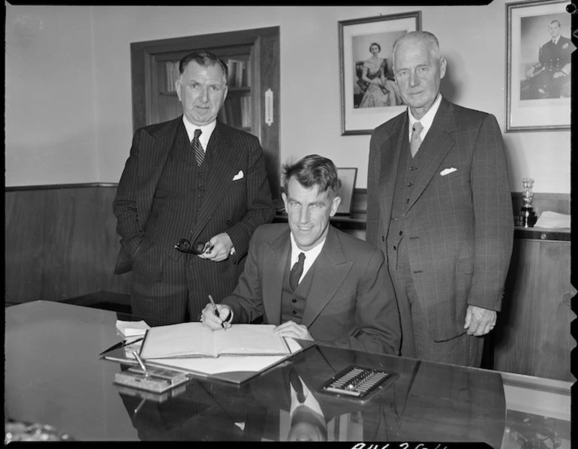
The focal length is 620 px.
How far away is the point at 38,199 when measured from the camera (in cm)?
521

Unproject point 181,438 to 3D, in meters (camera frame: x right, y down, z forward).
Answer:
(-0.21, 0.42, 1.23)

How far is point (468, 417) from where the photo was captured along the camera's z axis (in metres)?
1.31

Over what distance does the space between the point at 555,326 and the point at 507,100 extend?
1.43 meters

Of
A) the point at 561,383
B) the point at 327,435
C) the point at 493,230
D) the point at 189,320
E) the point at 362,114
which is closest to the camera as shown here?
the point at 327,435

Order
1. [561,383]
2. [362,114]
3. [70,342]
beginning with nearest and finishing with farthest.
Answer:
[561,383]
[70,342]
[362,114]

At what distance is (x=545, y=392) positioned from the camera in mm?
1464

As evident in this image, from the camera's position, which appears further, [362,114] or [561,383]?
[362,114]

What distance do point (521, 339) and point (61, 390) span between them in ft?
8.95

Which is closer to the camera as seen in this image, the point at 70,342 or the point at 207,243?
the point at 70,342

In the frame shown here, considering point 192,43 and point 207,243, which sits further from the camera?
point 192,43

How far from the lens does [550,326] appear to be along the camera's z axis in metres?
3.40

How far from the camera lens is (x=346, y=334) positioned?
6.77 feet

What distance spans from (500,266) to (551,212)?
5.28 feet

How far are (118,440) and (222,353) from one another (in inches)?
18.0

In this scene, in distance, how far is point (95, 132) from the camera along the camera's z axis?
575cm

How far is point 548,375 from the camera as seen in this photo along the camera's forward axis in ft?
11.2

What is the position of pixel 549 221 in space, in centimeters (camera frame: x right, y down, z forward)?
(148, -2, 352)

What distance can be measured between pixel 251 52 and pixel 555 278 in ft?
9.50

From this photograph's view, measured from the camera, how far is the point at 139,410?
135cm

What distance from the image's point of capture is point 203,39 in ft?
16.9

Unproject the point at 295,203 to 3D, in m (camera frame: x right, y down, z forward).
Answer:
(0.02, -0.07, 2.12)

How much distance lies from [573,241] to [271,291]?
3.24 ft
